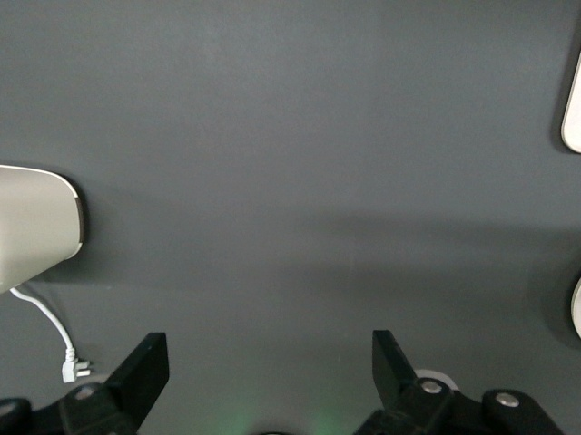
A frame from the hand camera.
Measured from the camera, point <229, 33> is 451 millimeters away.
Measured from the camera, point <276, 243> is 527 millimeters away.
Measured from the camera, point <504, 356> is 564 millimeters away.
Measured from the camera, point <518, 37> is 439 millimeters away.
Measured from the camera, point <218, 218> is 520 millimeters away.
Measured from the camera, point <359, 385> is 590 millimeters away.
